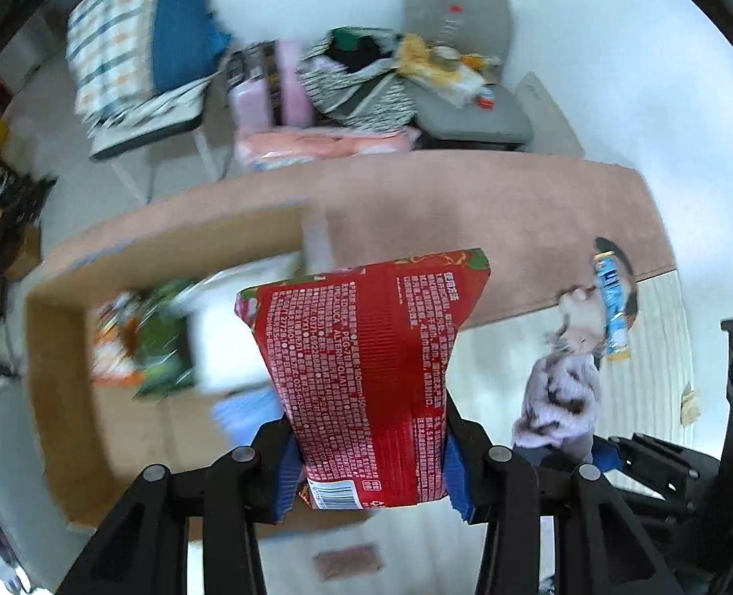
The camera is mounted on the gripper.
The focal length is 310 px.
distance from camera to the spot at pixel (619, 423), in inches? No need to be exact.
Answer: ~16 inches
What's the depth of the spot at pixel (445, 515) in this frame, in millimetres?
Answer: ~343 millimetres
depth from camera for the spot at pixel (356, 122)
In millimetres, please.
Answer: ~856 millimetres
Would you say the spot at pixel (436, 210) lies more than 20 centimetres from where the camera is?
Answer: yep
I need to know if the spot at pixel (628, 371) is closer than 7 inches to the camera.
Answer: nope
